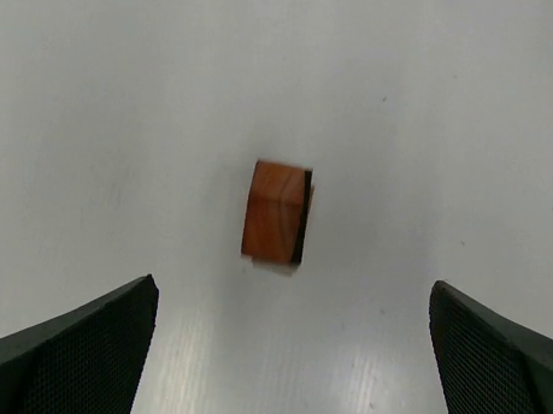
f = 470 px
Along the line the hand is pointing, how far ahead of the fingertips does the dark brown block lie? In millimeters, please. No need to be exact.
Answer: approximately 105 millimetres
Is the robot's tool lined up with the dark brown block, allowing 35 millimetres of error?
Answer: no
